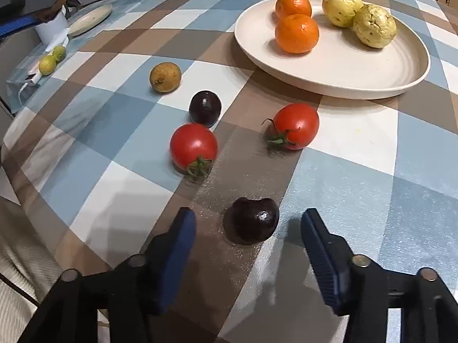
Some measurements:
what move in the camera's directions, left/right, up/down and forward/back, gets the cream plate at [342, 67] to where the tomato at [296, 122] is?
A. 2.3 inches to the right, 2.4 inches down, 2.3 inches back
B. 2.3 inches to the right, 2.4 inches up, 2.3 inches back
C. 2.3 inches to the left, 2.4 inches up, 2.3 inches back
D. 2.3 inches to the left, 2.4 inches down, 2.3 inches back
D

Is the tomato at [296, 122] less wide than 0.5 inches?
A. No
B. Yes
A

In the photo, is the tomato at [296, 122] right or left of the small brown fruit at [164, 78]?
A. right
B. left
A

